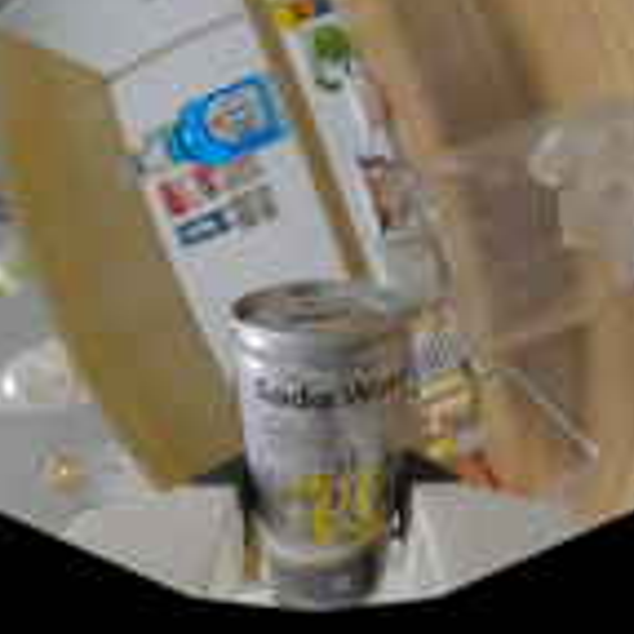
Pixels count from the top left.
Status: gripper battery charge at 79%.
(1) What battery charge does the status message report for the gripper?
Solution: The gripper's battery charge is reported as 79%.
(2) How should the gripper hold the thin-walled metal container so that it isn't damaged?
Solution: Grip gently, avoid denting it
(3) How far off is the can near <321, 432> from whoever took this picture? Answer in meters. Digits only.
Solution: 0.091
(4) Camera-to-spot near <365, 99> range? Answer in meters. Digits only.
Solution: 0.514
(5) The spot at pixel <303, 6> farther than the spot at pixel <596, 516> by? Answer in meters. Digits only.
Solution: 0.208
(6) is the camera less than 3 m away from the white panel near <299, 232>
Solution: Yep.
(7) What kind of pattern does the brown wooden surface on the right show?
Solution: Streaky wood grain
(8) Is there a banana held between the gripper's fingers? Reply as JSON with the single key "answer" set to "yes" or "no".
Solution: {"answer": "no"}
